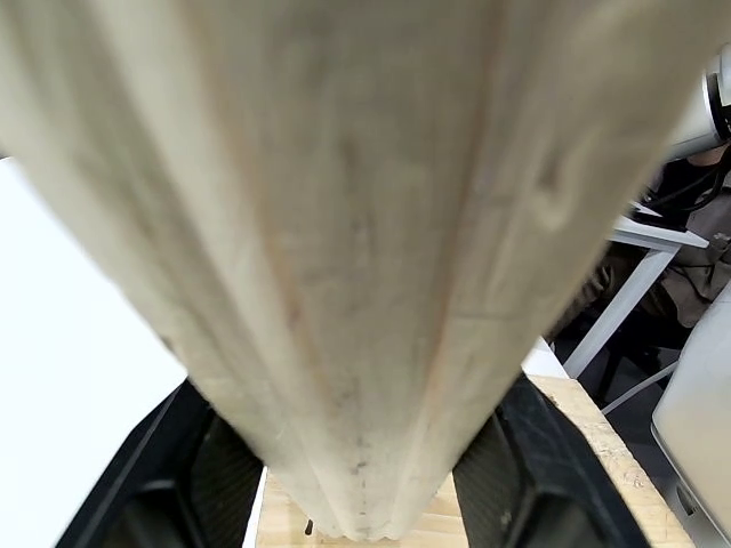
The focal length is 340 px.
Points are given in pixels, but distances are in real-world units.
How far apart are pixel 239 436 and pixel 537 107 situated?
6.8 centimetres

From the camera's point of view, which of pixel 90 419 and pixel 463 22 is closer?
pixel 463 22

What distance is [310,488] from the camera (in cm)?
7.7

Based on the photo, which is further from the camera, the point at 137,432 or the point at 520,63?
the point at 137,432

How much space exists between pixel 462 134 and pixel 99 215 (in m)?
0.04

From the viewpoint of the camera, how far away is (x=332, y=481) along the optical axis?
7.3 cm

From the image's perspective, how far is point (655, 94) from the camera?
3.5 centimetres

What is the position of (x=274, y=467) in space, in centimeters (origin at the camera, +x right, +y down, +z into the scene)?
(-1.9, 3.5, 7.2)

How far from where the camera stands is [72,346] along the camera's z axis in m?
0.23

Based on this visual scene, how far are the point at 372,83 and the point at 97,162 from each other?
0.03 meters

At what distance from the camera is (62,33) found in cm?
3.0

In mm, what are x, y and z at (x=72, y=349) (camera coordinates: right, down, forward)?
(-196, 34, 233)

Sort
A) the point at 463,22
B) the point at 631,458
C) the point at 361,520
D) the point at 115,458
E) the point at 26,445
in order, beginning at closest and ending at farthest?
the point at 463,22, the point at 115,458, the point at 361,520, the point at 26,445, the point at 631,458

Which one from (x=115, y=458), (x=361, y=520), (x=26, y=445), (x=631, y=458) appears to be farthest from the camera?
(x=631, y=458)

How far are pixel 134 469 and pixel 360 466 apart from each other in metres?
0.04

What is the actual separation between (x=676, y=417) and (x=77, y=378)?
0.39 m

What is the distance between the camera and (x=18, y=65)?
0.03 meters

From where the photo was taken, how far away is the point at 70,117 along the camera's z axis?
37 mm

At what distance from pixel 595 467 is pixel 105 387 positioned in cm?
25.8

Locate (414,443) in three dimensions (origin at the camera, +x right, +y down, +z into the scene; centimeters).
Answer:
(0.9, 2.7, 6.4)

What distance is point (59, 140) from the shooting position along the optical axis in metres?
0.04

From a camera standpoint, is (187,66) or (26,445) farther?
(26,445)

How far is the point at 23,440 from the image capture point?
7.14 inches
